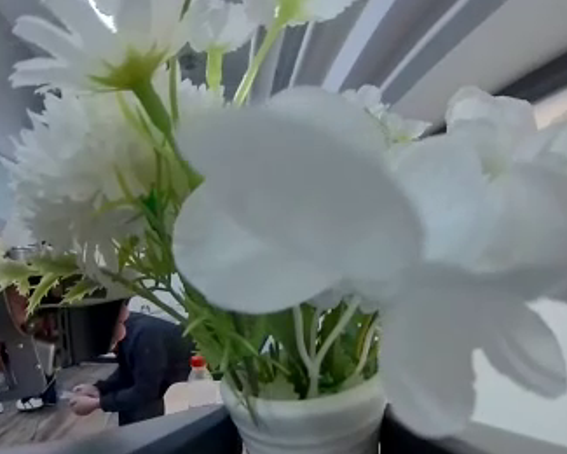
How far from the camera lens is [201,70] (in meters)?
2.532

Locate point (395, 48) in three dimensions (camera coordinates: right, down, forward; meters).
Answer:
(0.405, -0.706, 0.899)

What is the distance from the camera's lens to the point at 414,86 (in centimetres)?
79.7

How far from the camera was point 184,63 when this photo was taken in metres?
2.111

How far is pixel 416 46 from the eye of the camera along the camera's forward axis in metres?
0.800

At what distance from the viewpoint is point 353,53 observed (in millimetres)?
981

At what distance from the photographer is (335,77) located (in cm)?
114.4

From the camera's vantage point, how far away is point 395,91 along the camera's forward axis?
923 mm

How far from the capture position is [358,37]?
89.6 cm

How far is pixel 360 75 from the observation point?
1.100 metres
